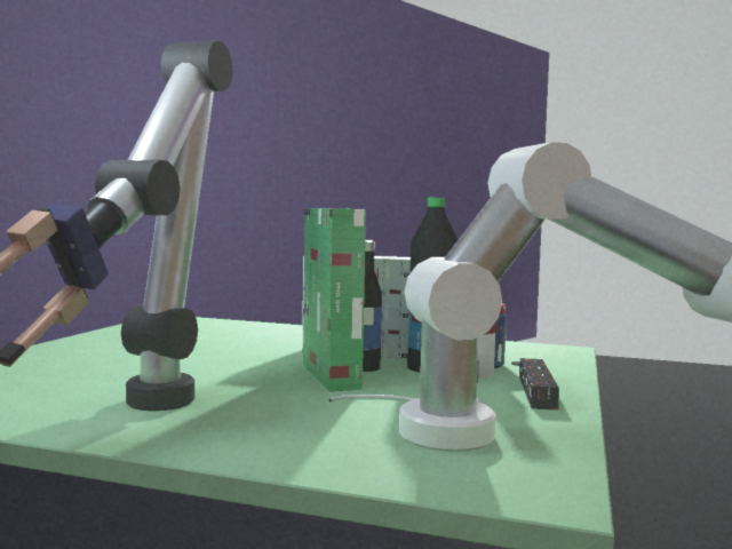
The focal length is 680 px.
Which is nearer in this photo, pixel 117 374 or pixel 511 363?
pixel 117 374

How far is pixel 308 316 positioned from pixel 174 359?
0.290 m

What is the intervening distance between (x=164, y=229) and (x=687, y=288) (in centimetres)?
70.0

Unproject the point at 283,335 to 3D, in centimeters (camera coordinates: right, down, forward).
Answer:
(-18.7, 13.8, 153.2)

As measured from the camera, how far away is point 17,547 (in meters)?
2.209

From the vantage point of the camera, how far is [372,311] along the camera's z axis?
1.200 metres

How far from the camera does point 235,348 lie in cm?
138.5

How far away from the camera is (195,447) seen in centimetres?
81.2

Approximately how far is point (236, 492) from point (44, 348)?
31.46 inches

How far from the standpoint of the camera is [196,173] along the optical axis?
100.6cm

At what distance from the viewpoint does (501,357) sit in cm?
125.4

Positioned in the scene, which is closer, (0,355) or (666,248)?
(0,355)

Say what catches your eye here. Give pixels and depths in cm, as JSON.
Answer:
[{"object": "box", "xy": [334, 296], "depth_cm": 105.9}]

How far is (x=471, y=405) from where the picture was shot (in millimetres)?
848

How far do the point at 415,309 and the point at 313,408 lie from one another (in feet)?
0.773

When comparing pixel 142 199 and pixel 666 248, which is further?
pixel 142 199

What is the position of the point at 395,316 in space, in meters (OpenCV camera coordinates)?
(0.056, 0.081, 1.316)

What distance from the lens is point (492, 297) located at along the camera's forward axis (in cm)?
81.7
